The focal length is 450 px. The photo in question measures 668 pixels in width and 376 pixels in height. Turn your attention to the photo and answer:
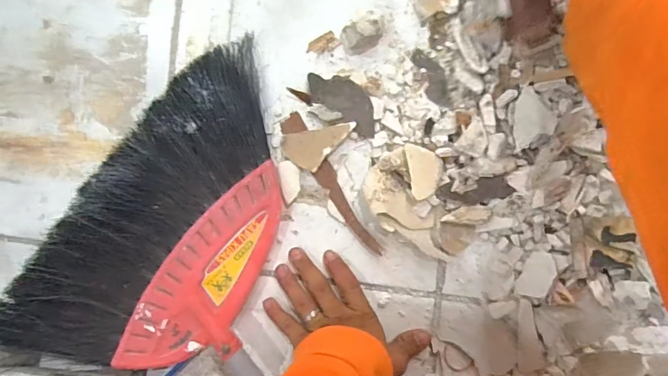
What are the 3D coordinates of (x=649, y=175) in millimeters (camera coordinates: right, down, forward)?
(180, -7, 256)

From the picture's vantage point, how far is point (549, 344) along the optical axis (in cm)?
42.1

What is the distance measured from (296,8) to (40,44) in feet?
0.961

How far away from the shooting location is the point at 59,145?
1.641ft

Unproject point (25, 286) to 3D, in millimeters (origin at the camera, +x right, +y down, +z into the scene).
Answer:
(-302, 97, 442)

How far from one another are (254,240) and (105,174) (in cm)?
16.5

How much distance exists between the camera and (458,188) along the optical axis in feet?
1.390

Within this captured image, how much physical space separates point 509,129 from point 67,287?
0.447 metres

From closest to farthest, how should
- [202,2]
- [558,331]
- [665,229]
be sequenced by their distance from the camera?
1. [665,229]
2. [558,331]
3. [202,2]

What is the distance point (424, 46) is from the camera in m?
0.450

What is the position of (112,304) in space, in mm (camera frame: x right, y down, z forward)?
(-214, 113, 437)

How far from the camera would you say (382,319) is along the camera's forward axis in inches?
17.68

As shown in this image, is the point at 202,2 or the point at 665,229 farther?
the point at 202,2

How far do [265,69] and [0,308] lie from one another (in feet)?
1.148

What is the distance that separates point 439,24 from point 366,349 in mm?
314

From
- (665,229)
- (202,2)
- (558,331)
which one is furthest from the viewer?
(202,2)

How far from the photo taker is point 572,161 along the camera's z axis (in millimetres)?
413

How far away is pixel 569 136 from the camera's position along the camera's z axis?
0.400 m

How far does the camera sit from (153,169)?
1.464 ft

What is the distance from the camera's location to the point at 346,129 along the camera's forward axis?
44.2 centimetres

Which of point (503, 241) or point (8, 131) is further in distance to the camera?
point (8, 131)

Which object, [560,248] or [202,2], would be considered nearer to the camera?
[560,248]

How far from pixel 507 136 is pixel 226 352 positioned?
1.084 feet
